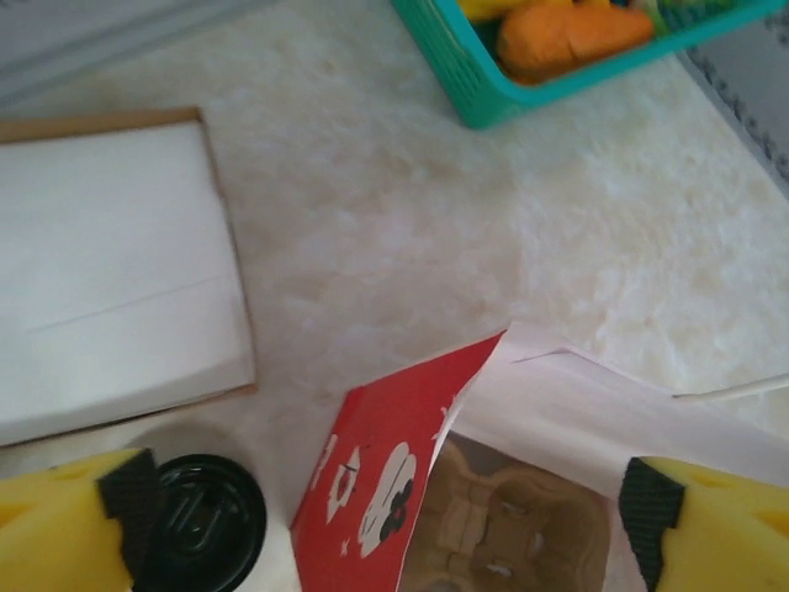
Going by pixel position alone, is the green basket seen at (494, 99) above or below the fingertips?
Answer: Above
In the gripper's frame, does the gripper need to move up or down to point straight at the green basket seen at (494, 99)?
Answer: Up
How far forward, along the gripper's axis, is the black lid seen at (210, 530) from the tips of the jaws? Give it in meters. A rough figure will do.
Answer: Roughly 0.15 m
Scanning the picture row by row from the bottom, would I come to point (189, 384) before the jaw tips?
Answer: No
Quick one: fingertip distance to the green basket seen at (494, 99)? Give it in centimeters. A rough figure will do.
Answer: Roughly 36 cm
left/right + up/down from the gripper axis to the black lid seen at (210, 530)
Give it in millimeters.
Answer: 119 mm to the left, 205 mm down
